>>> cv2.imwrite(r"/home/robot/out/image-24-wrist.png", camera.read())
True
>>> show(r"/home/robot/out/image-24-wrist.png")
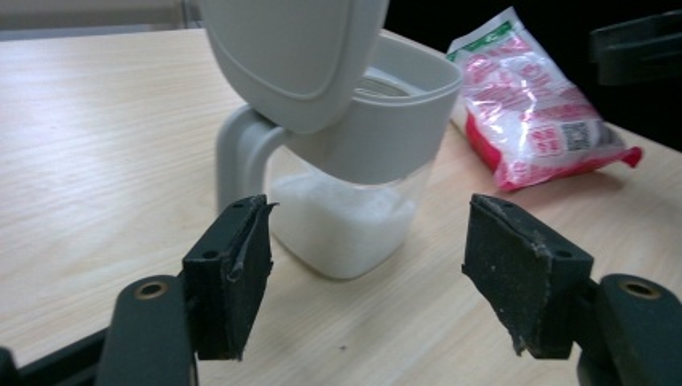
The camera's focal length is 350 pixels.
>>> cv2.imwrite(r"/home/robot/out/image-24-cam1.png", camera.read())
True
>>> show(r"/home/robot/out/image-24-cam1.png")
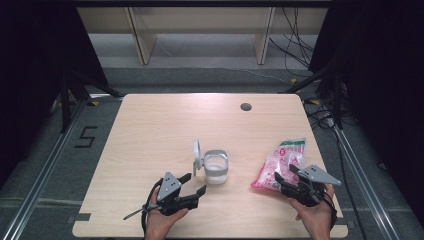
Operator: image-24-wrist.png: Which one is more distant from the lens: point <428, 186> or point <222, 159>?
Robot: Point <428, 186>.
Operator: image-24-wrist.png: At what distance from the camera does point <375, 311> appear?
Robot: 17.4 centimeters.
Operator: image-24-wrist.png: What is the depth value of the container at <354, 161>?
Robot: 13.3 centimeters.
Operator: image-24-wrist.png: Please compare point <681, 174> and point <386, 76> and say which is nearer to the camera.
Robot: Point <386, 76>.
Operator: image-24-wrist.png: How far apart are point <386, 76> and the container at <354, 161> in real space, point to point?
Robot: 7.4 centimeters.
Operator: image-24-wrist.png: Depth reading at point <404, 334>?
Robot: 16.6 centimeters.
